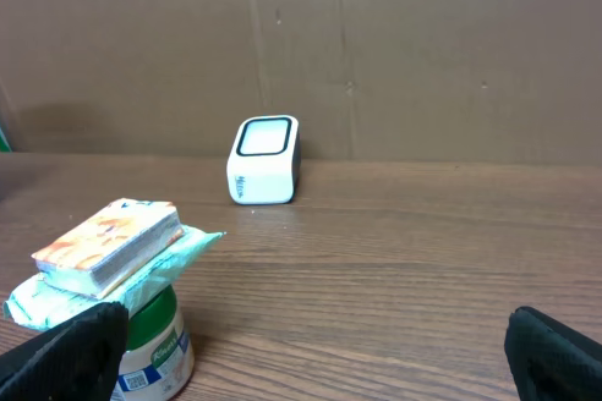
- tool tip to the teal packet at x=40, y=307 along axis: 10.5 centimetres
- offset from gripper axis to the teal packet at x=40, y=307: Left by 16.3 centimetres / down by 9.3 centimetres
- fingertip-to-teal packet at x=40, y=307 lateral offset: Left by 16.3 centimetres
